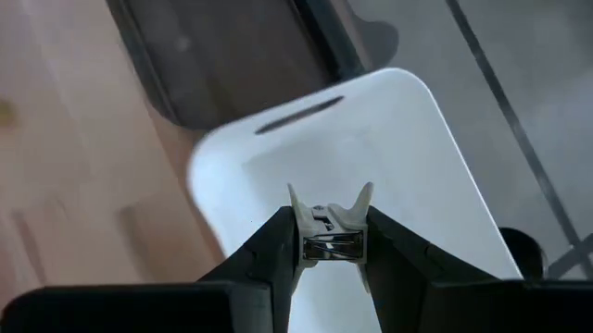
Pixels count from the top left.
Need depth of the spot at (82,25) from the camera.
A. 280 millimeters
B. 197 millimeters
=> B.
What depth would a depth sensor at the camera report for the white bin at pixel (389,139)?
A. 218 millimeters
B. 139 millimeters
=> A.
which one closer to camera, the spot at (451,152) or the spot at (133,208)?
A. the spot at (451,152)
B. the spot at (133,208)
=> A.
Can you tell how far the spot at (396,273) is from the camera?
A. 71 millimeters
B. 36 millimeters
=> A.
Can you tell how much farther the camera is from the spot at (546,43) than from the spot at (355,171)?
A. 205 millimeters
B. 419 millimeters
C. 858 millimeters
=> C.
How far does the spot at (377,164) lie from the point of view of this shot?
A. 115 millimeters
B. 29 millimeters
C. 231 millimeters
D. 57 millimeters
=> C.
